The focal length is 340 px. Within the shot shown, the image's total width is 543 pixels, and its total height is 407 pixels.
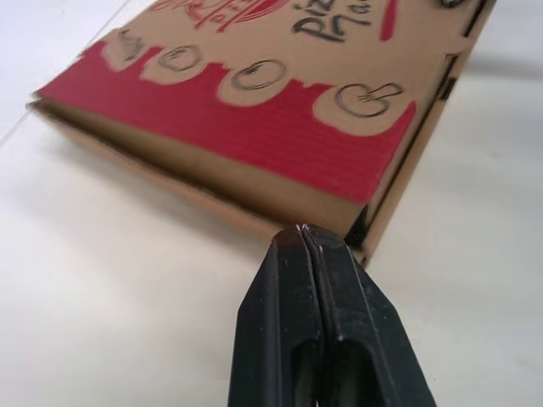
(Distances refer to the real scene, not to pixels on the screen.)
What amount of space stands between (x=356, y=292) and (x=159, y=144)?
106 mm

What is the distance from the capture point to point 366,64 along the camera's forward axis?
5.39 inches

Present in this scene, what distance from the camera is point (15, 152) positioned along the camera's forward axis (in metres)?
0.215

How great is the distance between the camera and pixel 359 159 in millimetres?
108

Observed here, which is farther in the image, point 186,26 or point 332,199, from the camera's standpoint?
point 186,26

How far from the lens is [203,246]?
0.535 feet

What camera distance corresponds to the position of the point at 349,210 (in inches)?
4.11

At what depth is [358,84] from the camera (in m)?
0.130

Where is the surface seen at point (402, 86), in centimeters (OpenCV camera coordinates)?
(5.0, -4.5, 12.8)

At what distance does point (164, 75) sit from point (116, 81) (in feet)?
0.082

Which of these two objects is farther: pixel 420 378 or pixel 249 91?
pixel 249 91

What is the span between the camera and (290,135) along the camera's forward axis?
0.118 meters

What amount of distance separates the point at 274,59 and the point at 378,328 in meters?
0.125

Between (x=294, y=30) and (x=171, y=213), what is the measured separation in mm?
109

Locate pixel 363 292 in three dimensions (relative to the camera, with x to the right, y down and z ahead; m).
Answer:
(0.017, 0.017, 0.064)

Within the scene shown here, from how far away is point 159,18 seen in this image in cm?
18.7

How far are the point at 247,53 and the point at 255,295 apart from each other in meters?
0.124

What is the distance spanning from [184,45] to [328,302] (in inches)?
6.08

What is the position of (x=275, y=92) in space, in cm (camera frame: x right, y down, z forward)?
(0.1, -4.5, 13.4)

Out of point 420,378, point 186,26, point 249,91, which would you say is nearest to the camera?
point 420,378

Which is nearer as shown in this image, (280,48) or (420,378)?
(420,378)

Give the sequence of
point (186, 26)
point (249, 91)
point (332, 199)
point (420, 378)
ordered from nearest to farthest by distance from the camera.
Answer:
point (420, 378) → point (332, 199) → point (249, 91) → point (186, 26)

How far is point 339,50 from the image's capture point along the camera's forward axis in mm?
144
